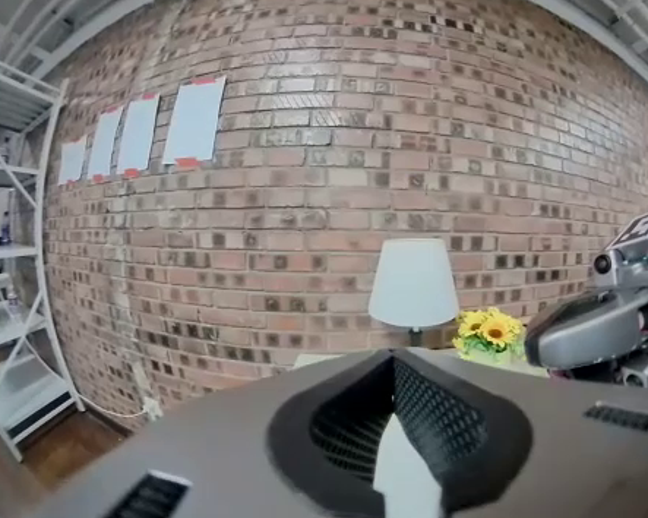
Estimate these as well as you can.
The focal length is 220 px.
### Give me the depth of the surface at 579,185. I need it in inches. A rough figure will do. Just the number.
17

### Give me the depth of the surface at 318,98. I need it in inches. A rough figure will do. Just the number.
22

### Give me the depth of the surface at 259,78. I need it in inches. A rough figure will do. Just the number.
23

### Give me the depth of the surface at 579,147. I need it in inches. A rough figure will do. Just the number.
16

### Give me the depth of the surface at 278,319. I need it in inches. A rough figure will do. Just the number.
26

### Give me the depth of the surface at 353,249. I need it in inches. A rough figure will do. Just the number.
24

